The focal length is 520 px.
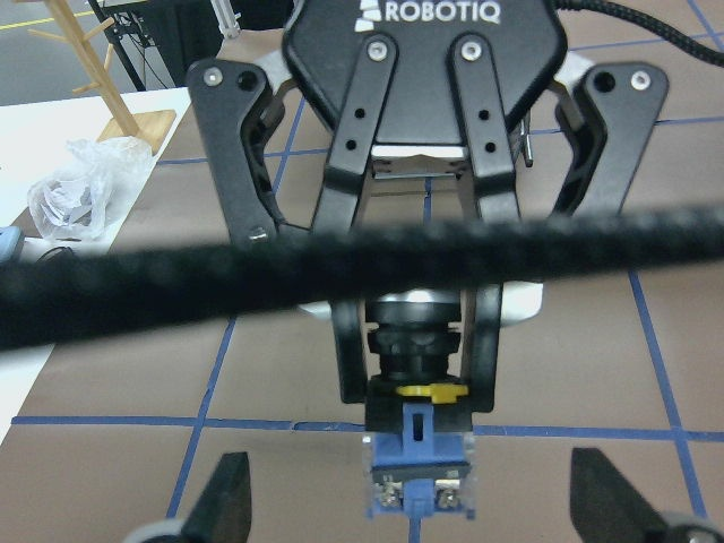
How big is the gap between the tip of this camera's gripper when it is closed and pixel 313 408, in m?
0.42

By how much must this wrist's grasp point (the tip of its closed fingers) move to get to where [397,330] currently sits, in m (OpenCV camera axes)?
(-0.003, -0.041, -0.010)

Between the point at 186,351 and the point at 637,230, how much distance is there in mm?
595

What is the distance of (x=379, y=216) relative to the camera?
0.74 m

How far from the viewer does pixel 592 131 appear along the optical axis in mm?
156

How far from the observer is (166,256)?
10.7cm

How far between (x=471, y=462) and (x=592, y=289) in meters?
0.51

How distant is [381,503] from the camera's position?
153 millimetres

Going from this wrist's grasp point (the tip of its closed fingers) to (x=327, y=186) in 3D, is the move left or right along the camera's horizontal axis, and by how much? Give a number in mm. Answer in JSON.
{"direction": "left", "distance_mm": 23}

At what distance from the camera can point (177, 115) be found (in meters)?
1.03

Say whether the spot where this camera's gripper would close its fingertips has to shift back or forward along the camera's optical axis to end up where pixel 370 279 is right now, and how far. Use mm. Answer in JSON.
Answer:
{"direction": "back", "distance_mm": 37}

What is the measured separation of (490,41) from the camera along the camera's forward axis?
0.489 ft

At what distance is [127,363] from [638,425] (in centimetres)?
57.2

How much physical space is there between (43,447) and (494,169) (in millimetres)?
636

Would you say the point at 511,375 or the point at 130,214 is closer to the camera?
the point at 511,375

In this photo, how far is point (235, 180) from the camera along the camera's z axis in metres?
0.15

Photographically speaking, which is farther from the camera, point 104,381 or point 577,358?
point 104,381

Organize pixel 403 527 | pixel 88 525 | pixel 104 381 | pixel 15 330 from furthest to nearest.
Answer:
pixel 104 381
pixel 88 525
pixel 403 527
pixel 15 330

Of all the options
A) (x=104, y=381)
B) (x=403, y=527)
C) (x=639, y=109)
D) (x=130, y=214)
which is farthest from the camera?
(x=130, y=214)

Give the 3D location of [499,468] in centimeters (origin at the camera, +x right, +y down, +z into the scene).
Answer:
(12.6, 18.3, 49.1)

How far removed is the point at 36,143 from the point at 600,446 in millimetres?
1218

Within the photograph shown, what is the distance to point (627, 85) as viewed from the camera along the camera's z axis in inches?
5.89

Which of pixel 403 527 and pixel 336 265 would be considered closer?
pixel 336 265

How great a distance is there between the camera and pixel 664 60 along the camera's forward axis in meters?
0.87

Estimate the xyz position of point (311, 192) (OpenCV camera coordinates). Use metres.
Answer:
(-0.081, -0.123, 0.797)

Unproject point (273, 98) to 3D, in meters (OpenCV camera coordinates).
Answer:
(-0.028, -0.053, 0.160)

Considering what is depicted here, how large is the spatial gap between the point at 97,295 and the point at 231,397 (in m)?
0.52
